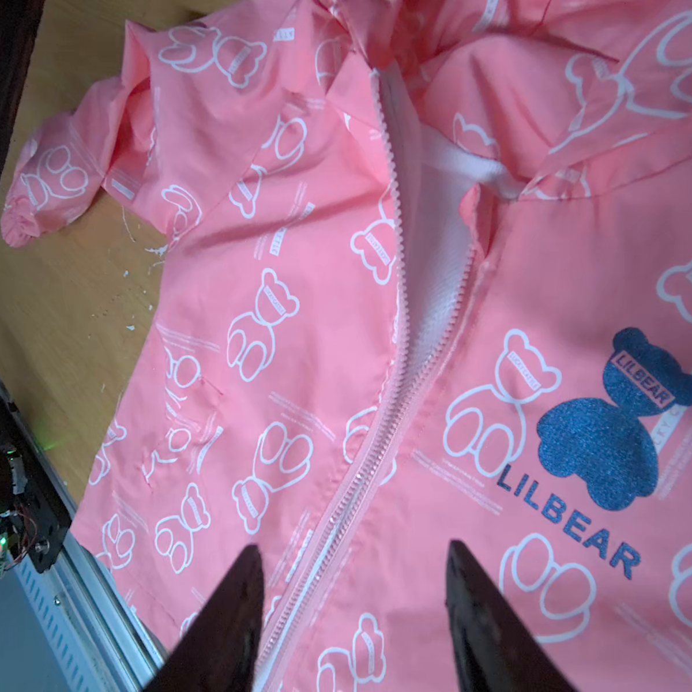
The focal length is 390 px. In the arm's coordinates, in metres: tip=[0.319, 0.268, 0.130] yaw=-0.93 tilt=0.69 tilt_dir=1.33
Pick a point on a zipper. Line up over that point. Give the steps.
Zipper: at (383, 455)
Going straight down, the gripper lands at: (449, 460)
Error right in the image: about -0.036 m
Error up in the image: about -0.002 m
Image right, in the arm's axes = (cos(yaw), sin(yaw)) = (cos(-0.93), sin(-0.93)) = (0.598, -0.802)
Image up, in the arm's axes = (-sin(yaw), cos(yaw)) = (0.802, 0.598)
Move = error right * image right + error up * image up = -0.036 * (0.598, -0.802) + (-0.002) * (0.802, 0.598) = (-0.023, 0.028) m
Target = tip + move = (0.319, 0.268) + (-0.023, 0.028) = (0.296, 0.296) m
Distance to move = sqrt((-0.023)^2 + 0.028^2) = 0.036 m
Lined up already (within 0.02 m)? 0.036 >= 0.02, so no
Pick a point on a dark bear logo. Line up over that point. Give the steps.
Dark bear logo: at (622, 420)
Going straight down, the gripper lands at: (449, 460)
Error right in the image: about 0.073 m
Error up in the image: about 0.024 m
Image right, in the arm's axes = (cos(yaw), sin(yaw)) = (cos(-0.93), sin(-0.93)) = (0.598, -0.802)
Image up, in the arm's axes = (-sin(yaw), cos(yaw)) = (0.802, 0.598)
Move = error right * image right + error up * image up = 0.073 * (0.598, -0.802) + 0.024 * (0.802, 0.598) = (0.063, -0.044) m
Target = tip + move = (0.319, 0.268) + (0.063, -0.044) = (0.382, 0.224) m
Distance to move = sqrt(0.063^2 + (-0.044)^2) = 0.077 m
Lined up already (within 0.02 m)? 0.077 >= 0.02, so no
